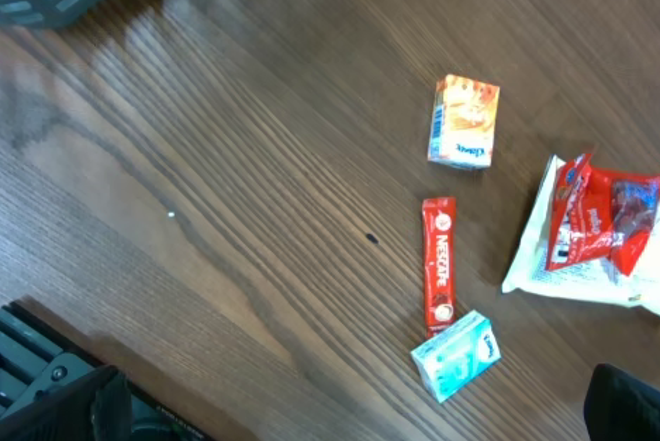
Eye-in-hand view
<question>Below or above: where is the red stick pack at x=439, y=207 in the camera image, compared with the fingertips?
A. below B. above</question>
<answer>B</answer>
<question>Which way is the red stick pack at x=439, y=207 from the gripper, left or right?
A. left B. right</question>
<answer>B</answer>
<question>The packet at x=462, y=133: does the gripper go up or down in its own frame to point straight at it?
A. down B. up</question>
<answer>A</answer>
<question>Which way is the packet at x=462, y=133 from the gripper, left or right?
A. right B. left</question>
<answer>A</answer>
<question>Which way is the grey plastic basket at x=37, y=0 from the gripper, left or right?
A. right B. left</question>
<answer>B</answer>
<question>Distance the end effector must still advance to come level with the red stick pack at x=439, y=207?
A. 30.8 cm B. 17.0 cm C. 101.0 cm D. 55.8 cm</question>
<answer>A</answer>
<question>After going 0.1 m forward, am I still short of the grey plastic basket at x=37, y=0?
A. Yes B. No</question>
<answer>A</answer>
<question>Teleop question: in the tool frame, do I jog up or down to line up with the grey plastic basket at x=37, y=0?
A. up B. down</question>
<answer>A</answer>
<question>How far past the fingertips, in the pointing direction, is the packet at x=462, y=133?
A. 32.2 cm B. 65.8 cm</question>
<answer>A</answer>
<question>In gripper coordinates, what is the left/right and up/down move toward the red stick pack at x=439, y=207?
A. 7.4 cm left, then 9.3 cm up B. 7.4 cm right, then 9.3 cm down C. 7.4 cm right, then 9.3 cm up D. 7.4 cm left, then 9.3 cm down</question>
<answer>B</answer>
